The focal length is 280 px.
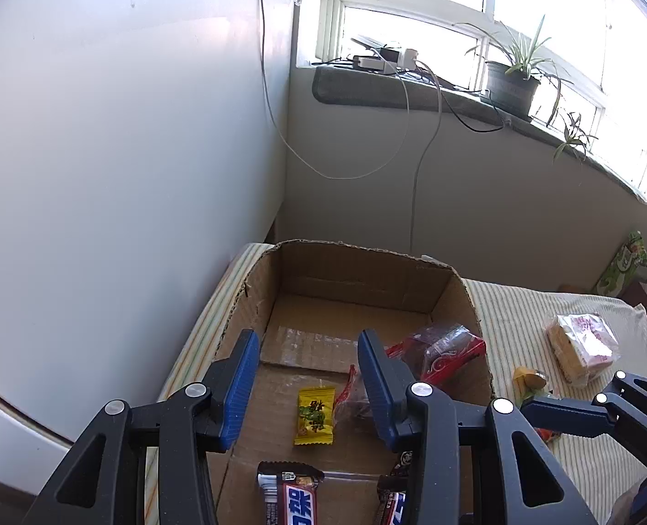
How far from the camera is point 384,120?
510 mm

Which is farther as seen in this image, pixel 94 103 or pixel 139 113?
pixel 139 113

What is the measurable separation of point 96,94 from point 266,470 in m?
0.24

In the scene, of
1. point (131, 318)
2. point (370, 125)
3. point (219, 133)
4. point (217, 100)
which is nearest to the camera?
point (131, 318)

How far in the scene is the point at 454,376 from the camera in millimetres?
189

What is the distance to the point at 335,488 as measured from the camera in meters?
0.14

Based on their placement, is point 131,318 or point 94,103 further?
point 131,318

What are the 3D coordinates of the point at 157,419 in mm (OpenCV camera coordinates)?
(-48, 46, 62)

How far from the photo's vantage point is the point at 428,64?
0.98 metres

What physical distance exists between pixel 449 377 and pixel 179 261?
0.770 feet

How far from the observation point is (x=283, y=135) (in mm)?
527

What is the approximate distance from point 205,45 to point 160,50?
69 millimetres

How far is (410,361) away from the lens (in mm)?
178

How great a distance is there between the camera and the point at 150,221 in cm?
17.7

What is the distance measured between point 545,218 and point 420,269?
62.5 cm

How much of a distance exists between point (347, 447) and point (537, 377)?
0.19 m

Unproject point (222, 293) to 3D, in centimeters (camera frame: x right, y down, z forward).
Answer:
(-9.9, 3.1, 26.4)

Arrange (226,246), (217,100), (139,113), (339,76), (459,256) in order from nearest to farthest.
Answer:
1. (139,113)
2. (217,100)
3. (226,246)
4. (339,76)
5. (459,256)

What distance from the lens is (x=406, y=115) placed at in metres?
0.49

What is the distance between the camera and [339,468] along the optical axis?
151 mm

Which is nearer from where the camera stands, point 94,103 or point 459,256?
point 94,103

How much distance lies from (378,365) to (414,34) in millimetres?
1394

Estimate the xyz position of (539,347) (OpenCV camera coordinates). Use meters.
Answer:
(0.248, 0.095, 0.242)
